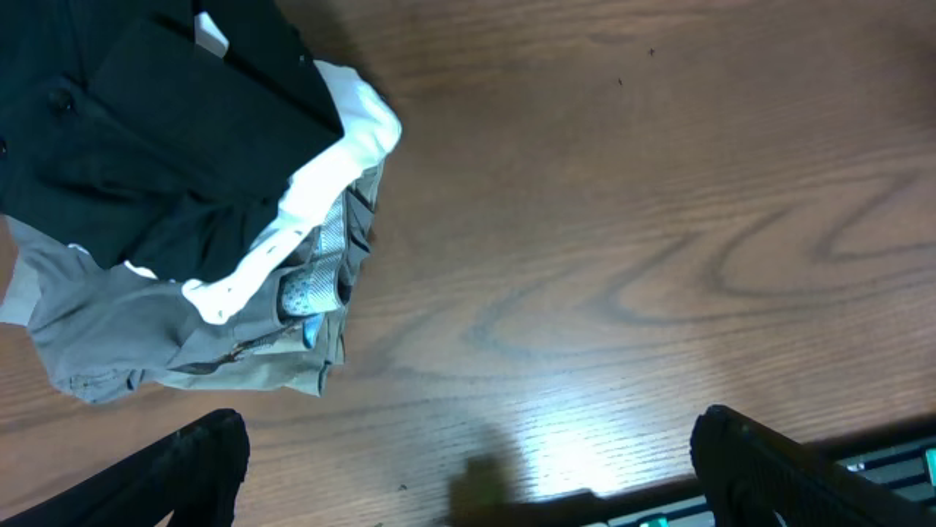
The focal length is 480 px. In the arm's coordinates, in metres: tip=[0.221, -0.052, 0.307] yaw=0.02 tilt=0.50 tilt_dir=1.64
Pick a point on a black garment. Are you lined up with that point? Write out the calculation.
Black garment: pixel (161, 136)
Going straight down, the gripper lands at: (479, 320)
Gap right in the picture ≈ -0.172 m
Gap up in the picture ≈ 0.109 m
Picture right, in the arm's axes = (cos(yaw), sin(yaw)) = (cos(0.02), sin(0.02)) = (1.000, 0.020)
Picture up, in the arm's axes = (-sin(yaw), cos(yaw)) = (-0.020, 1.000)
Move = gap right × picture right + gap up × picture up = -0.172 × (1.000, 0.020) + 0.109 × (-0.020, 1.000) = (-0.174, 0.106) m
Goal = tip + move = (0.221, -0.052) + (-0.174, 0.106) = (0.047, 0.054) m
Length of the move = √((-0.174)² + 0.106²) = 0.204 m
Lined up (within 0.02 m)? 0.204 ≥ 0.02, so no
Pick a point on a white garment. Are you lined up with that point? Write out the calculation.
White garment: pixel (319, 180)
Going straight down, the gripper lands at: (479, 320)
Gap right in the picture ≈ -0.118 m
Gap up in the picture ≈ 0.106 m
Picture right, in the arm's axes = (cos(yaw), sin(yaw)) = (cos(0.02), sin(0.02)) = (1.000, 0.020)
Picture up, in the arm's axes = (-sin(yaw), cos(yaw)) = (-0.020, 1.000)
Move = gap right × picture right + gap up × picture up = -0.118 × (1.000, 0.020) + 0.106 × (-0.020, 1.000) = (-0.120, 0.104) m
Goal = tip + move = (0.221, -0.052) + (-0.120, 0.104) = (0.101, 0.052) m
Length of the move = √((-0.120)² + 0.104²) = 0.159 m
Lined up (within 0.02 m)? 0.159 ≥ 0.02, so no
